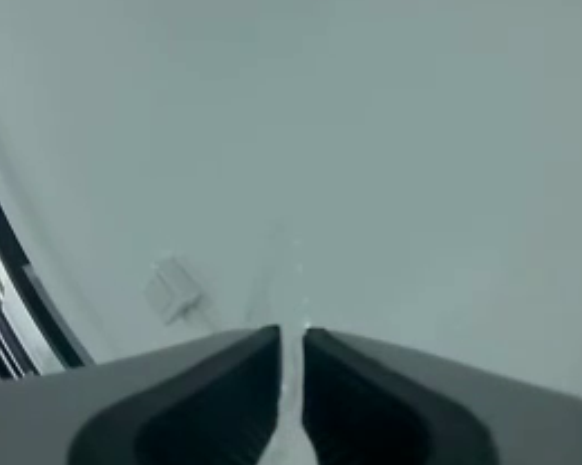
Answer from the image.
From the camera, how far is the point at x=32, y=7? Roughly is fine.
It's about 22 inches away.
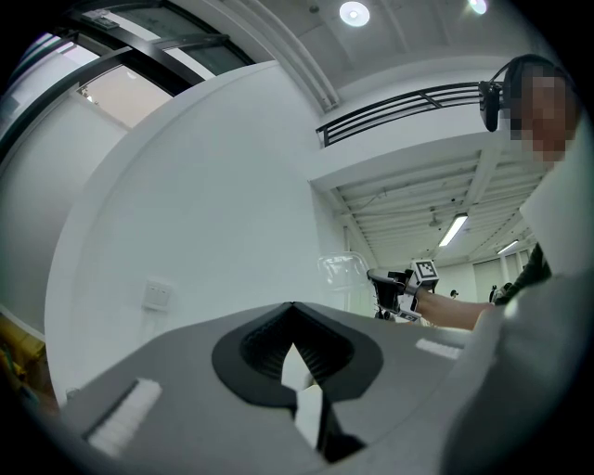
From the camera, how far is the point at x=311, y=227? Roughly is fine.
It's about 50 inches away.
